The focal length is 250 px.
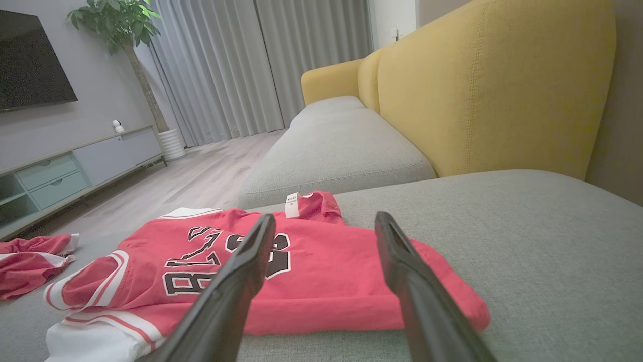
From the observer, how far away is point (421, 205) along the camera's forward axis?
0.365 metres

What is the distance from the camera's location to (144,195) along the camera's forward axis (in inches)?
81.03

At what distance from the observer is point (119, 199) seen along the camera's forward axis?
6.879ft

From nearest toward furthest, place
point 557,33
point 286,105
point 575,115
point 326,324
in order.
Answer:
point 326,324 < point 557,33 < point 575,115 < point 286,105

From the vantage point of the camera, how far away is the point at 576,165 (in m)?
0.530

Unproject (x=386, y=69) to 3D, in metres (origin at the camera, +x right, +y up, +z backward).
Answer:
(0.318, 0.653, -1.220)

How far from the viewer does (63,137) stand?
2.135m

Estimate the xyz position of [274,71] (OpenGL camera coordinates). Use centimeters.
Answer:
(-66.2, 182.2, -345.0)

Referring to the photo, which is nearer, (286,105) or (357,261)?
(357,261)

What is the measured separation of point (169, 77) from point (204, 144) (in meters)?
1.035

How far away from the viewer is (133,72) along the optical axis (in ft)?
9.873

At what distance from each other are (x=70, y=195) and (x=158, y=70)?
8.164ft

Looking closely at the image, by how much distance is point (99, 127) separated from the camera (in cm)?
250.6

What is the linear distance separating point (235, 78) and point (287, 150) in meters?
3.206

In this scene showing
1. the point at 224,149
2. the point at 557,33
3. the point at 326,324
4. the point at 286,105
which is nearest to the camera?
the point at 326,324

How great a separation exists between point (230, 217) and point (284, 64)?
3.592 metres

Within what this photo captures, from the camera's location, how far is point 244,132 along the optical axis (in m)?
3.835

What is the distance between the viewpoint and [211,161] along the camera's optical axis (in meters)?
2.690

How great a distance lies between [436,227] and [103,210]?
2455 mm

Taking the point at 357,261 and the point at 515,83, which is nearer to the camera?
the point at 357,261

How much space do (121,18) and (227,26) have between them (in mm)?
1192

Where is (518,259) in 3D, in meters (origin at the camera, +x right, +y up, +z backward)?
(0.195, -0.058, -0.241)

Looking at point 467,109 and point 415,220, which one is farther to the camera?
point 467,109
